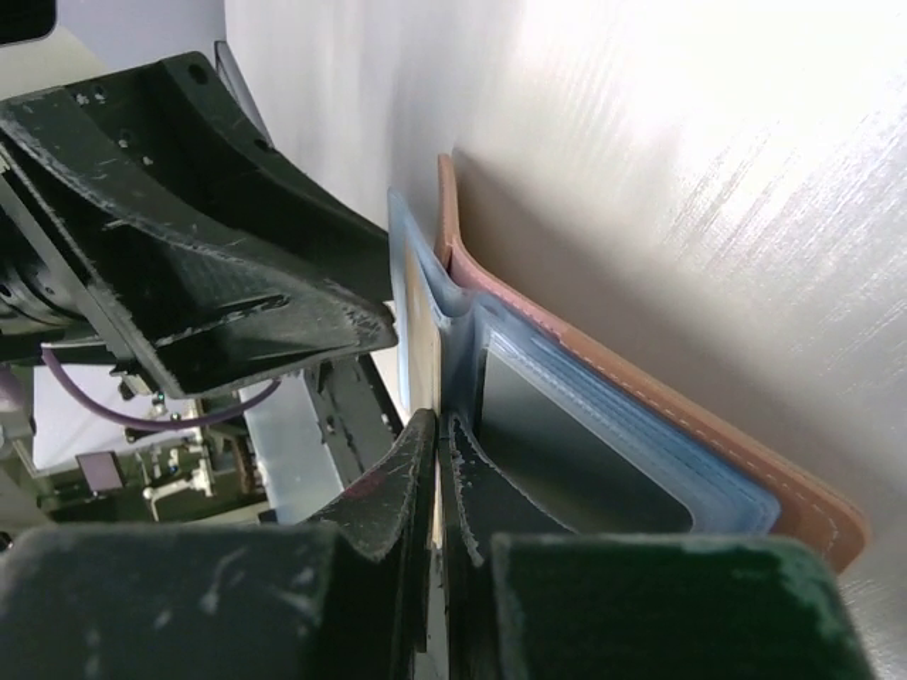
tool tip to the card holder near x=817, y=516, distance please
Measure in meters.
0.087 m

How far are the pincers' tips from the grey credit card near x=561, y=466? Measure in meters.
0.039 m

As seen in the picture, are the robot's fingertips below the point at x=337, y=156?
yes

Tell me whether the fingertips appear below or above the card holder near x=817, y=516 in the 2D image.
above

